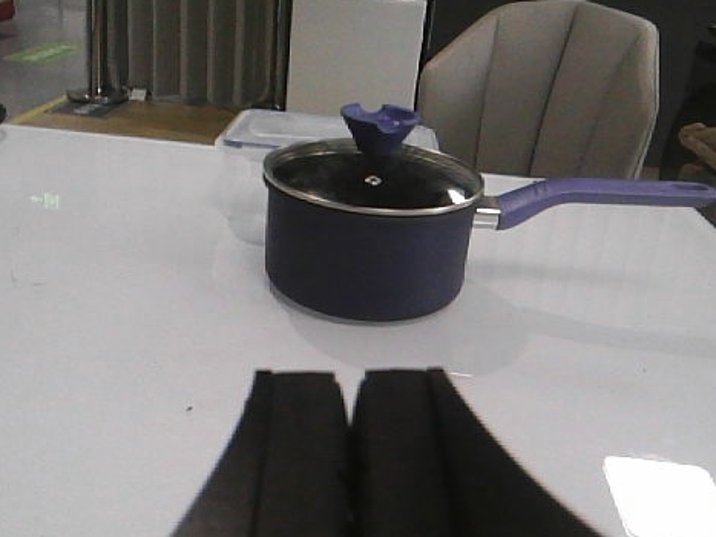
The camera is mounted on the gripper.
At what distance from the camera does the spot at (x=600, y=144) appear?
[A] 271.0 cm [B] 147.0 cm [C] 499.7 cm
[B] 147.0 cm
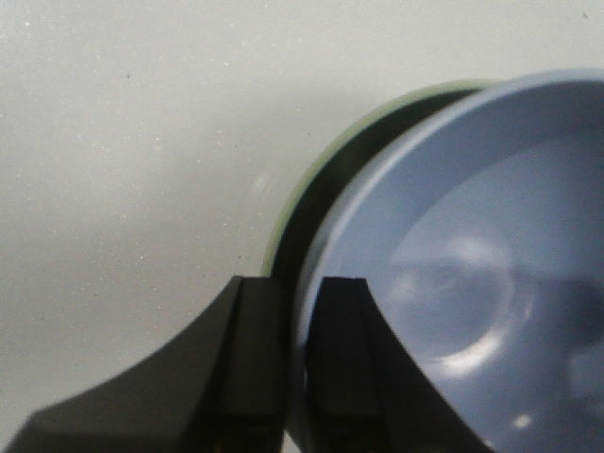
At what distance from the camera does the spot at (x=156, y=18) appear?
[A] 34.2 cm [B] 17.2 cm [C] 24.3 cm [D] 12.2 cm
[B] 17.2 cm
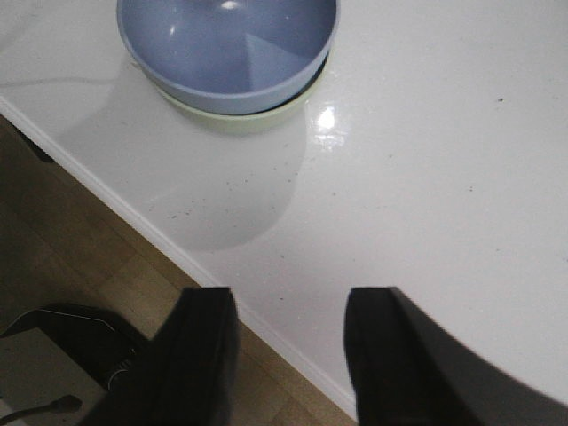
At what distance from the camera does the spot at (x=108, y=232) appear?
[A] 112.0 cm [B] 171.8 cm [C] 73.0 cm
[A] 112.0 cm
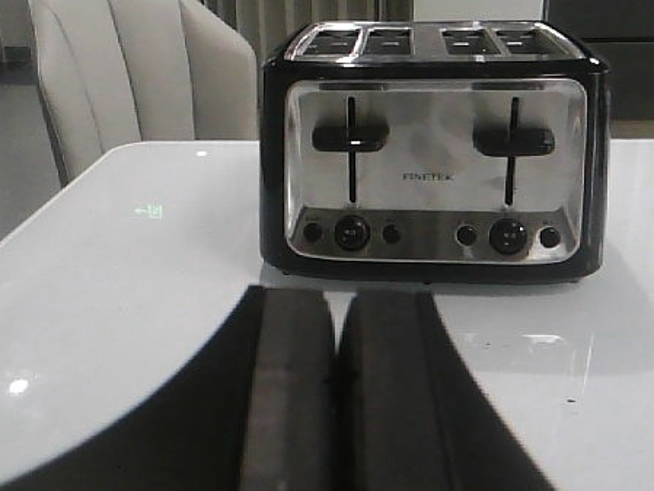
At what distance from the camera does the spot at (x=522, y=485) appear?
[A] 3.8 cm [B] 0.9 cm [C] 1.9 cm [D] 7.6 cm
[D] 7.6 cm
